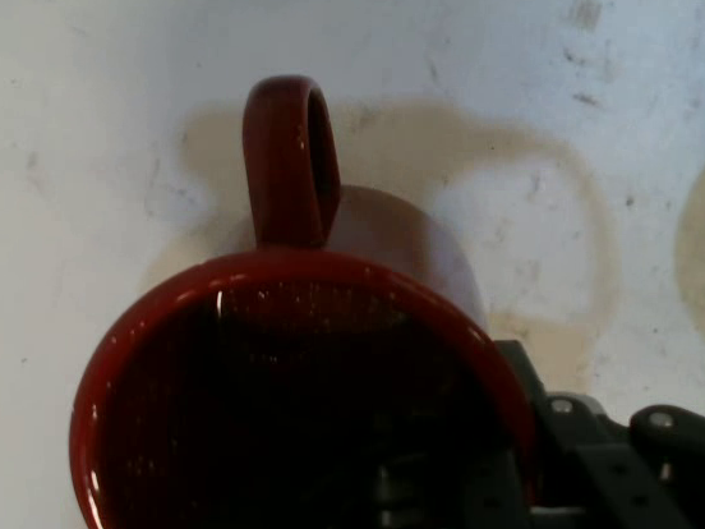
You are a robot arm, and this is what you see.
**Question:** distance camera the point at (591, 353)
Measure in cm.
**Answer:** 27.0

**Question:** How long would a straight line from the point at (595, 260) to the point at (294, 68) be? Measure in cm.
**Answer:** 12.1

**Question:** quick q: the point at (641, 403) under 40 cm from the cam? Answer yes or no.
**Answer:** yes

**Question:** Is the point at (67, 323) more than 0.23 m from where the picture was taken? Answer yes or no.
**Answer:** yes

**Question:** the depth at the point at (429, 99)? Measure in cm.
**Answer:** 25.8

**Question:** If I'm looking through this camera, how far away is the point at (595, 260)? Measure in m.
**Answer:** 0.263

